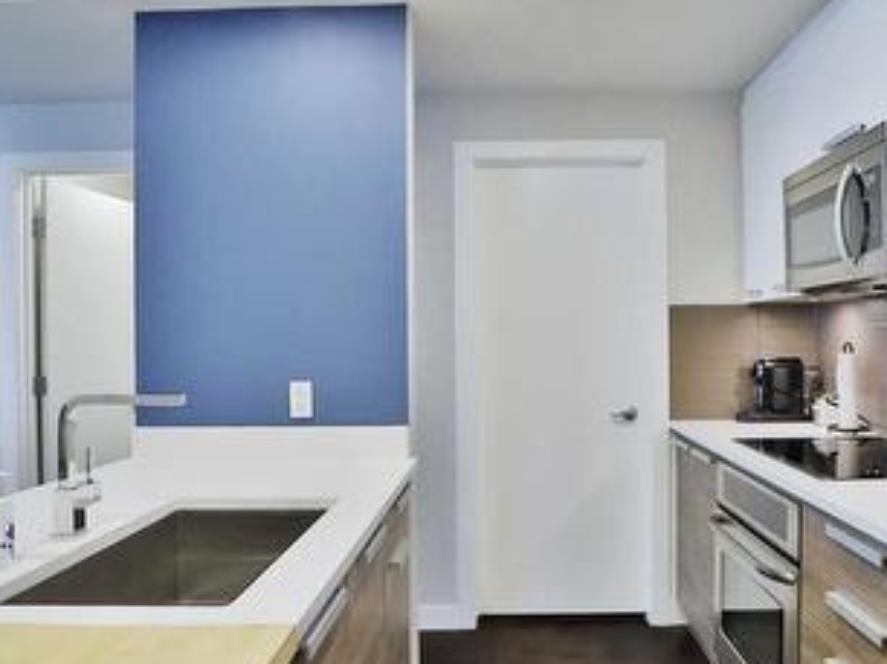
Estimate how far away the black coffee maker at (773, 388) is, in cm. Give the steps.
Edge pixels: (737, 414), (809, 414)
Actual span: about 31.5 cm
Apparent span = 809 - 737 = 72 px
Focal length: about 670 px
Depth = focal length * actual span / apparent span = 670 * 31.5 / 72 = 293.1 cm
